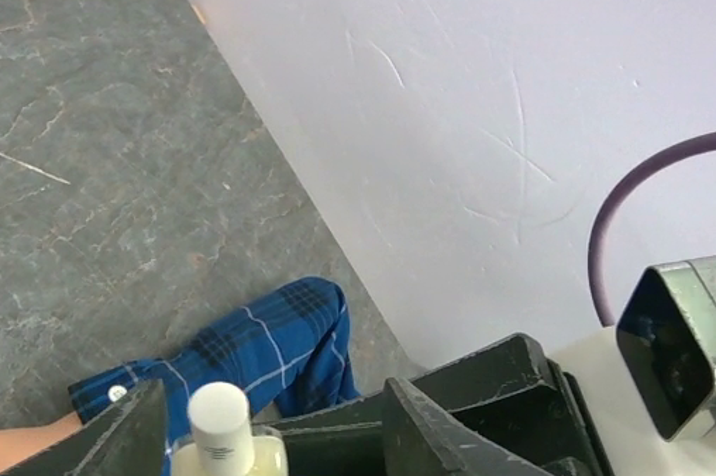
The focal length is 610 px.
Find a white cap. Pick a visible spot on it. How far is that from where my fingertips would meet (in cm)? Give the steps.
Where the fingertips would meet: at (275, 394), depth ~ 14.9 cm
White cap: at (217, 409), depth ~ 16.2 cm
Ahead = object depth - fingertip depth = 16.2 - 14.9 = 1.3 cm
Right of the fingertips ~ -1.5 cm
Down from the fingertips ~ 0.6 cm
Distance = sqrt(ahead**2 + right**2 + down**2) = sqrt(1.3**2 + (-1.5)**2 + 0.6**2) = 2.1 cm
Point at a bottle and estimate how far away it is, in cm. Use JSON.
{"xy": [230, 468], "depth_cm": 17.5}
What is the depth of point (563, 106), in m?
0.654
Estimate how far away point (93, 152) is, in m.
0.546
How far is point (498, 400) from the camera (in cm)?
19.6
